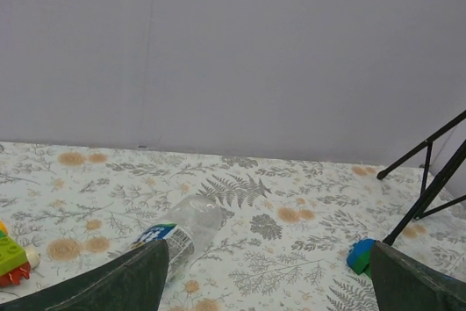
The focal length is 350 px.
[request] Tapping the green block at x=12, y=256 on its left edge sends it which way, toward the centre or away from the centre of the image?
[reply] toward the centre
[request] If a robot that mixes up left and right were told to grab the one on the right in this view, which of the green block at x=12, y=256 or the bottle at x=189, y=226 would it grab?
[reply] the green block
